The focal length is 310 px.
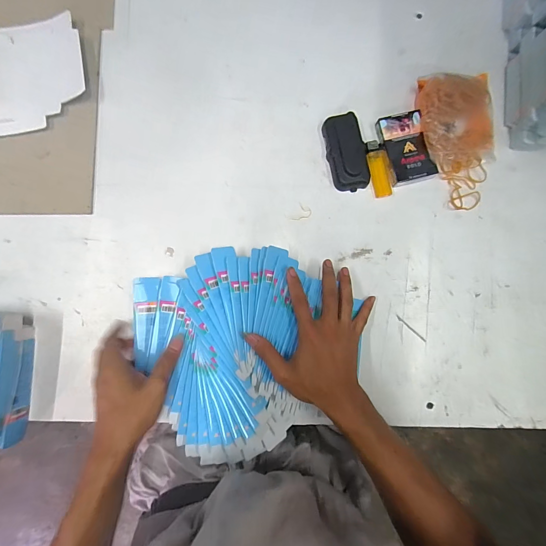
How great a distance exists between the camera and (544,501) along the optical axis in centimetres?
100.1

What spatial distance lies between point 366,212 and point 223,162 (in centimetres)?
21.9

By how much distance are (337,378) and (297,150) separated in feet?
1.027

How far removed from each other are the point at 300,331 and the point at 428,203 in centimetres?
26.0

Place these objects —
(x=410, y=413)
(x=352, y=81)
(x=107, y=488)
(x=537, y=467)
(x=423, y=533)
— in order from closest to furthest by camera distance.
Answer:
1. (x=107, y=488)
2. (x=423, y=533)
3. (x=410, y=413)
4. (x=352, y=81)
5. (x=537, y=467)

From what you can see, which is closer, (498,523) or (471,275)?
(471,275)

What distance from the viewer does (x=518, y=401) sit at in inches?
15.87

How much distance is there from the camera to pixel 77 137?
44.0 centimetres

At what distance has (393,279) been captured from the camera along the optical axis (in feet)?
1.402

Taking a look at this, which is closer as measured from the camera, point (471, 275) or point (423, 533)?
point (423, 533)

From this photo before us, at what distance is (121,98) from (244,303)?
0.353 metres

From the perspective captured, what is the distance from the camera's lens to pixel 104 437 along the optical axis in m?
0.307

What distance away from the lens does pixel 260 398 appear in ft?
1.261

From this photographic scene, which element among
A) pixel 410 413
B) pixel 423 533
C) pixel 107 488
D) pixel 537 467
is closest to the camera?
pixel 107 488

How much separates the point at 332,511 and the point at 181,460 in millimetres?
202

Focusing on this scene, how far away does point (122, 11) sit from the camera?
458 millimetres

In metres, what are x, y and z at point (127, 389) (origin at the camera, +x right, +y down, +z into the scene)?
(-0.154, 0.124, 0.325)

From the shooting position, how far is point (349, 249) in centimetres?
43.0

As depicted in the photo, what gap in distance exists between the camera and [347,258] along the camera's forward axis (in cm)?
42.9

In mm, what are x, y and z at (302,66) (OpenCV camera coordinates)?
(44, -307, 456)

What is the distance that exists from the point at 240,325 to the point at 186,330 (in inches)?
2.86

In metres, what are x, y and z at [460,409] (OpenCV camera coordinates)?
(0.249, 0.181, 0.406)

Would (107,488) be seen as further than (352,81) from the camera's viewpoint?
No
